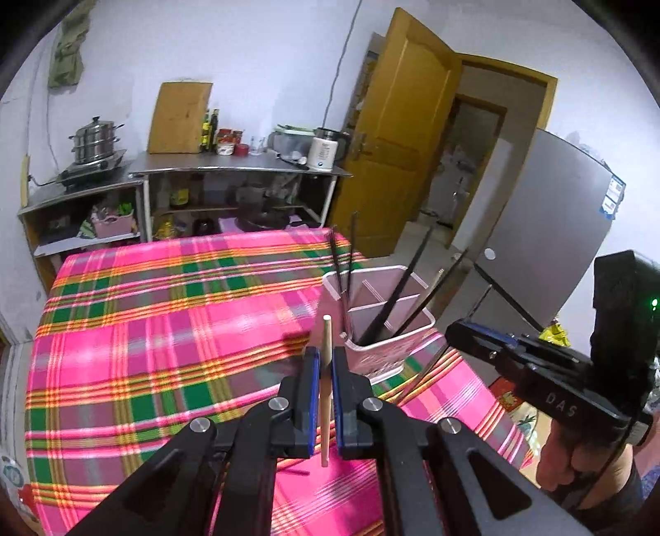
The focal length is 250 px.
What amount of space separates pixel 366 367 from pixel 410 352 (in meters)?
0.096

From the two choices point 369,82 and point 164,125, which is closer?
point 164,125

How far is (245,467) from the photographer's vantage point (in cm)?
5.1

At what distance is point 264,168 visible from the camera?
3.627ft

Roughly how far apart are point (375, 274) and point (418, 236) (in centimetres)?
294.4

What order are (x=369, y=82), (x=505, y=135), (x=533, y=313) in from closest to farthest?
(x=533, y=313)
(x=369, y=82)
(x=505, y=135)

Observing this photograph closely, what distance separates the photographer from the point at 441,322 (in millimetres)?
1310

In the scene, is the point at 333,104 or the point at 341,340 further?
the point at 333,104

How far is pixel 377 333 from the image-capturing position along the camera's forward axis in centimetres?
32.6

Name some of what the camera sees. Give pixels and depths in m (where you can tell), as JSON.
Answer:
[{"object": "pink divided utensil holder", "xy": [384, 326], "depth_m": 0.320}, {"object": "pale wooden chopstick", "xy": [326, 342]}, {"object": "grey fridge", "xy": [549, 231]}, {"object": "steamer pot", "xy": [95, 140]}, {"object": "plaid tablecloth", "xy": [165, 313], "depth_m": 0.350}]

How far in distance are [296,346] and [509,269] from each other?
3.456 ft

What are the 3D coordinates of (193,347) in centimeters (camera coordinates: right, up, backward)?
(-19.3, -8.5, -32.3)

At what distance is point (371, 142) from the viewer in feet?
4.564

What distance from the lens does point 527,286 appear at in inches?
34.12

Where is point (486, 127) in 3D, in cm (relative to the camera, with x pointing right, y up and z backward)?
(210.1, 212.1, -234.0)

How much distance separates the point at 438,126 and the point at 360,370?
6.652 ft

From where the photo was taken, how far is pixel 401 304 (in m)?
0.342

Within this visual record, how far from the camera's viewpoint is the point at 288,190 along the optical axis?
155.0cm
